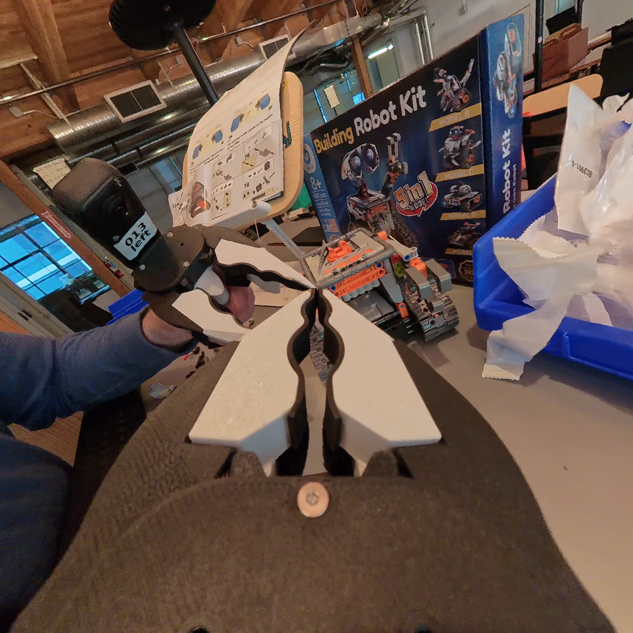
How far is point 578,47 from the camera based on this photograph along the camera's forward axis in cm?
265.3

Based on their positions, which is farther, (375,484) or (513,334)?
(513,334)

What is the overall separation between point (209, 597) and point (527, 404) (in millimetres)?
243

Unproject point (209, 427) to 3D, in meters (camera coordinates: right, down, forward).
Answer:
(-0.027, 0.028, 0.066)

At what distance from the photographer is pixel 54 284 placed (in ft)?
16.293

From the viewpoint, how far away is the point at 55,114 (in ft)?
12.481

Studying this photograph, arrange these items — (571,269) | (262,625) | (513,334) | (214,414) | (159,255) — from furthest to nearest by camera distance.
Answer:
1. (159,255)
2. (513,334)
3. (571,269)
4. (214,414)
5. (262,625)

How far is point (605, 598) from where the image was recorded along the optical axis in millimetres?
125

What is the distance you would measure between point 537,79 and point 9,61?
5536mm

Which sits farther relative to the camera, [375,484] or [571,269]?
[571,269]

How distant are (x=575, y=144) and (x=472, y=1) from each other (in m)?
7.877

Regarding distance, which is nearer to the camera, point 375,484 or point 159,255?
point 375,484

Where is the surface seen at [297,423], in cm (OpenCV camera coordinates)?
(-0.5, 2.9, 7.3)

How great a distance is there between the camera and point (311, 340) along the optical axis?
11.15 inches

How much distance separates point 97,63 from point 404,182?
235.57 inches

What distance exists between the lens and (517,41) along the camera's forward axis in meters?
0.213

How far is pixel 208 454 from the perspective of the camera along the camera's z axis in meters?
0.060

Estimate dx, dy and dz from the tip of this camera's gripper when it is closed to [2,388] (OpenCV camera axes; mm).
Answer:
(-379, 101, 168)

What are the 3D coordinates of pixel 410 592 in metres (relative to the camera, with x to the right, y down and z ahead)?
(0.014, 0.041, 0.039)

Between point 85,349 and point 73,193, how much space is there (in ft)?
0.878

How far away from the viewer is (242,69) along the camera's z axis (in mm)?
4473

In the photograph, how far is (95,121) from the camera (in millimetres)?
3639

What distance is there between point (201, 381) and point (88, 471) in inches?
15.79

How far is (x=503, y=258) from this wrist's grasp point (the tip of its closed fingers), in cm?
14.1

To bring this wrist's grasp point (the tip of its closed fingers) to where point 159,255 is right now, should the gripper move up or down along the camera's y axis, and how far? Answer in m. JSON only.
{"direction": "up", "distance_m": 0.041}

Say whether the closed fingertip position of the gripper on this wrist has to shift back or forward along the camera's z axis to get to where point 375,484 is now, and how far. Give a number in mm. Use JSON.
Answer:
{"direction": "back", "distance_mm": 101}

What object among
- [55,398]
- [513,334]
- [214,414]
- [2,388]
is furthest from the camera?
[55,398]
